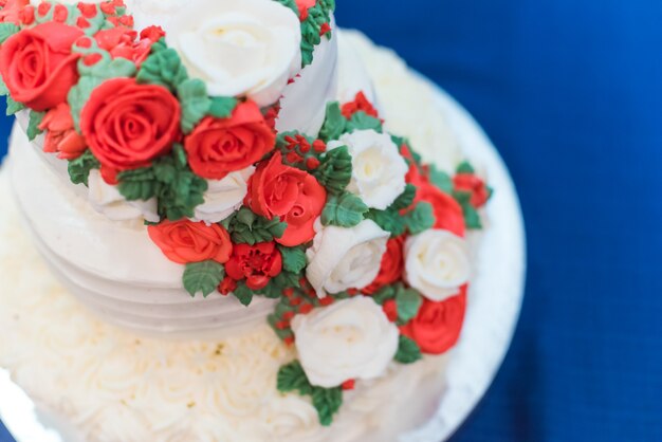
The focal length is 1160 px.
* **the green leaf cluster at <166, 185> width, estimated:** 36 mm.
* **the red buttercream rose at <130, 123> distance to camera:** 466 mm.
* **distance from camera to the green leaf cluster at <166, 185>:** 482 mm.
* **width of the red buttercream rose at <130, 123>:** 40 mm.
